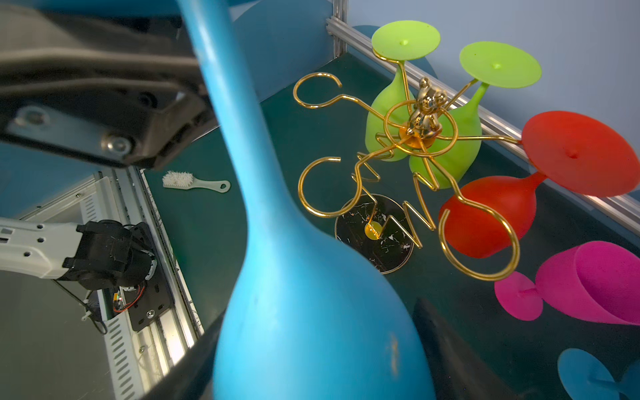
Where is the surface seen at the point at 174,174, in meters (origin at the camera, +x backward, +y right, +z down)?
(-0.549, -0.359, -0.020)

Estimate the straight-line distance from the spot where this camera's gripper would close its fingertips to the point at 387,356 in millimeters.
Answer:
41

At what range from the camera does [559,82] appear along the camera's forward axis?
40.1cm

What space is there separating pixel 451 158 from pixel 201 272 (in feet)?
1.594

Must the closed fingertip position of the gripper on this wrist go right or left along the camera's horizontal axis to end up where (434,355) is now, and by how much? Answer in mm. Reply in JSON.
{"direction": "right", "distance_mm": 38}

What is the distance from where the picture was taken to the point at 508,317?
1.254 feet

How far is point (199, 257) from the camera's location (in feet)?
1.534

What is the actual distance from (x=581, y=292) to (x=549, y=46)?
374mm

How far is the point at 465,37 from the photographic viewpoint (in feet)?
1.573

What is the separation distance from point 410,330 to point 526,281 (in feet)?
1.620

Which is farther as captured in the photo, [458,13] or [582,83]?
[458,13]

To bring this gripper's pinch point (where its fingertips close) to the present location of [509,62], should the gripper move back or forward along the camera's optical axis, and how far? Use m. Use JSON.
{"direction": "forward", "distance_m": 0.137}

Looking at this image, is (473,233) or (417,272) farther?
(417,272)

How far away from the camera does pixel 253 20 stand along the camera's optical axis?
57.6 cm

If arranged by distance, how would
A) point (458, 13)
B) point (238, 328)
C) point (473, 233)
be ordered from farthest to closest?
point (458, 13), point (473, 233), point (238, 328)

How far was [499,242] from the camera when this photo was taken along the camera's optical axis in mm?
266

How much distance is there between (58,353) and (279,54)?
0.773 metres

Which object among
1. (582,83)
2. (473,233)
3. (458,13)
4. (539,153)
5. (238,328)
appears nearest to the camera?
(238,328)

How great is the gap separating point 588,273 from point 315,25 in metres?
0.788

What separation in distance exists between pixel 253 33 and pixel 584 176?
67.5cm

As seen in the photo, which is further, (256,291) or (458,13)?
(458,13)

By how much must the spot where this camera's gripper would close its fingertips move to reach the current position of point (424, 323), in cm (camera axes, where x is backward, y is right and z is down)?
(1.3, 3.8, -0.3)

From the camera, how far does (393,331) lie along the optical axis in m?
0.064

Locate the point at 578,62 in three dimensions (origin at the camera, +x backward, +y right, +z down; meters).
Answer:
(-0.369, 0.424, -0.186)

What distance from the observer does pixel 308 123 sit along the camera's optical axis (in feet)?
2.064

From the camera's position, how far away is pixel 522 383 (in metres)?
0.340

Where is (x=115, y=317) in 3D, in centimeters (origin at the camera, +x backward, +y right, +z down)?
(-42.3, -38.7, 23.7)
